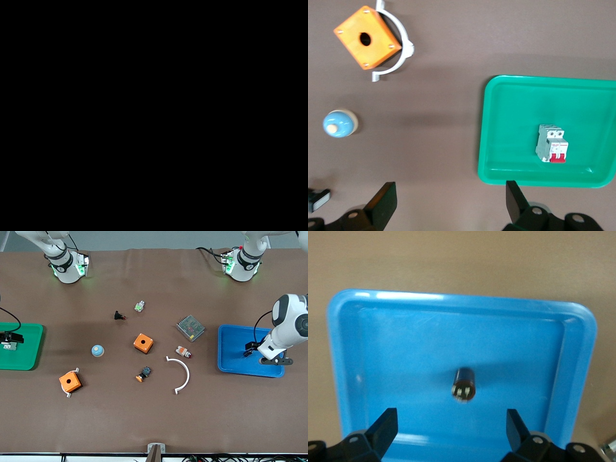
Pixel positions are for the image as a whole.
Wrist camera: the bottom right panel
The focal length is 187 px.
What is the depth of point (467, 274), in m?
0.244
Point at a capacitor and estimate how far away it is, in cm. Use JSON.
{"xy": [464, 385], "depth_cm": 22.6}
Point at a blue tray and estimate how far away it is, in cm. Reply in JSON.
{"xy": [452, 302], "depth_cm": 22.3}
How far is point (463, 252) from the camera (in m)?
0.238
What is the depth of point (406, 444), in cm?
30.6
